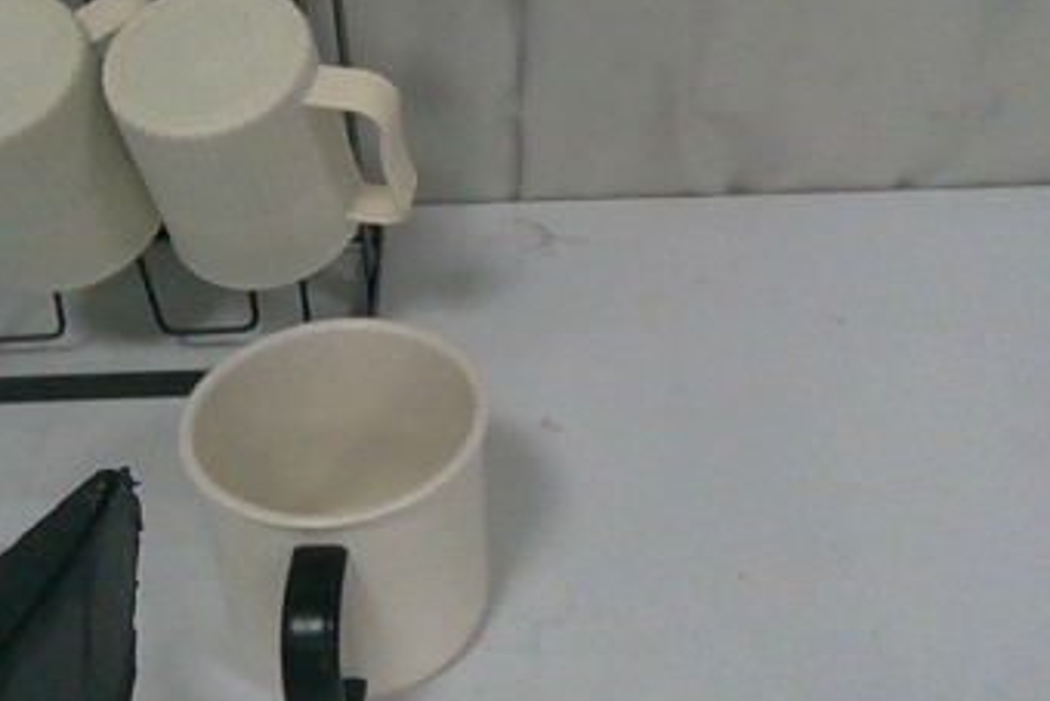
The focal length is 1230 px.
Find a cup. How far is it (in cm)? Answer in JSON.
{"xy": [338, 433], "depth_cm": 44.0}
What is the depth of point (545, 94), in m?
0.606
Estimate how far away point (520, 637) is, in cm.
40.9
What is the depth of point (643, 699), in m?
0.386
